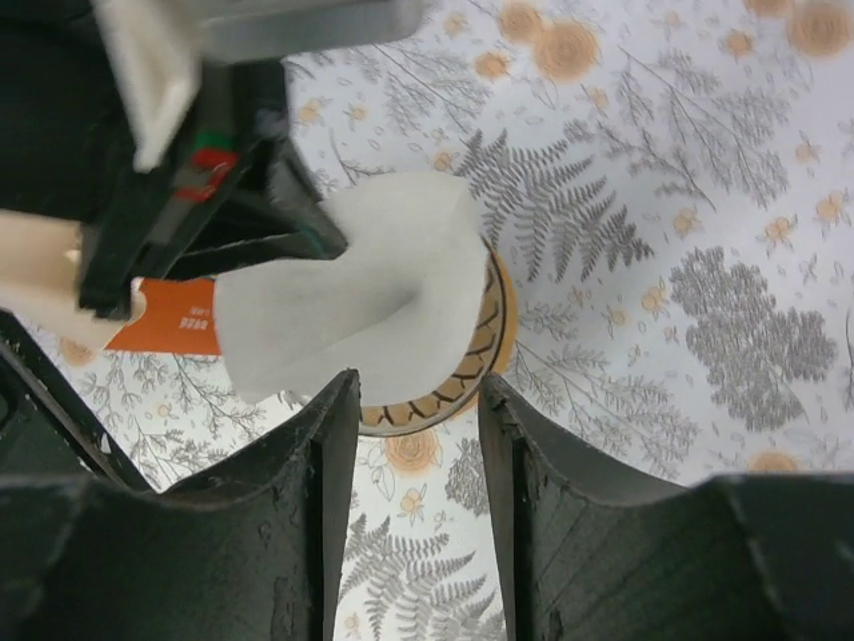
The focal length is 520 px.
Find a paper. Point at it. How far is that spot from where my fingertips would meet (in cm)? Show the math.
Where the fingertips would meet: pixel (417, 384), depth ≈ 14.9 cm
Paper: pixel (390, 310), depth ≈ 26.7 cm
Ahead = object depth − fingertip depth = 26.7 − 14.9 = 11.8 cm
Right of the fingertips ≈ -1.5 cm
Down from the fingertips ≈ -2.4 cm
Straight-line distance = √(ahead² + right² + down²) = √(11.8² + (-1.5)² + (-2.4)²) = 12.1 cm
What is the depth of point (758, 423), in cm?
35.3
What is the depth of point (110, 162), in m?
0.124
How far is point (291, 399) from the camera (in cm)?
40.1
